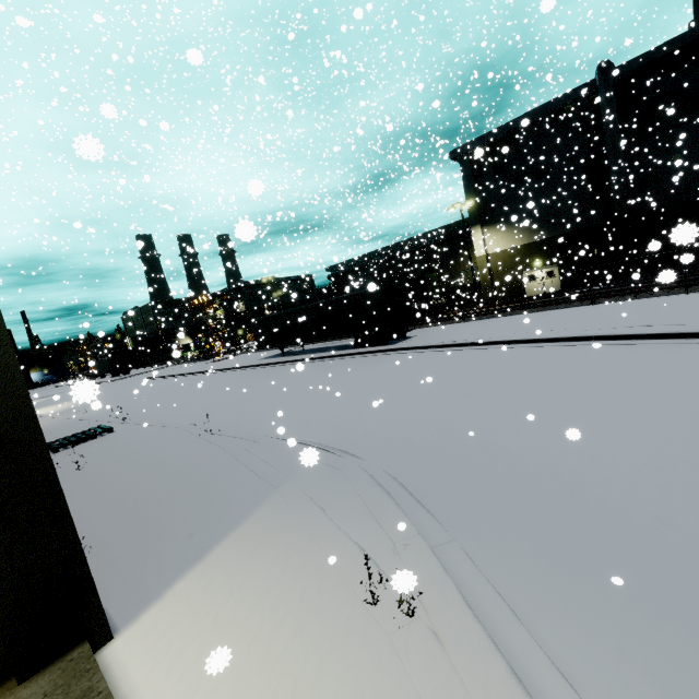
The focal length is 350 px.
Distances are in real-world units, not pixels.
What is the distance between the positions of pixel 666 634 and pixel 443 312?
32917 mm

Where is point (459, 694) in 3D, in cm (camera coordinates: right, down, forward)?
(75, 236, 240)

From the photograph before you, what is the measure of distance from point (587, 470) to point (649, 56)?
34.7 metres

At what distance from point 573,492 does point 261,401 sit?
12.3 metres

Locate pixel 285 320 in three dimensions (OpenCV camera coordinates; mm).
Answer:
(-5102, -2311, 27906)

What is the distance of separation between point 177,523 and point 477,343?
13.6m

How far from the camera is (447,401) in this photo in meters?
9.41

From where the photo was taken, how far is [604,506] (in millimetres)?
4250

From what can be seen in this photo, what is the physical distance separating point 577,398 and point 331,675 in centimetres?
727

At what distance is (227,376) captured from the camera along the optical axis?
26922mm

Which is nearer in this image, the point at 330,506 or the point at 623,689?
the point at 623,689

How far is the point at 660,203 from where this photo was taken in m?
26.8

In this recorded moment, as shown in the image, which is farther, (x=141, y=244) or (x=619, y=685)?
(x=141, y=244)

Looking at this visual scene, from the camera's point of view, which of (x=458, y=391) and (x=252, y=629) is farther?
(x=458, y=391)

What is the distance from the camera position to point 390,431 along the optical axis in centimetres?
816

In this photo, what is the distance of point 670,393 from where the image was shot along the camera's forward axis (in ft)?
22.5

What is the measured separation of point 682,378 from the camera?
7.43m

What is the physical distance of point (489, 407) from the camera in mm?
8250

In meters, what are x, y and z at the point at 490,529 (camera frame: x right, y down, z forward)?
(1.74, 2.20, 4.29)

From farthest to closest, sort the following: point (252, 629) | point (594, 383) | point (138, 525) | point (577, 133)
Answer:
point (577, 133)
point (594, 383)
point (138, 525)
point (252, 629)

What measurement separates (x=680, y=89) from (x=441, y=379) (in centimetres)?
3117

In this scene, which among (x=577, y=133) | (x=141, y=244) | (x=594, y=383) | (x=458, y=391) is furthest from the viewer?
(x=577, y=133)

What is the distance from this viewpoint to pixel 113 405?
82.0ft
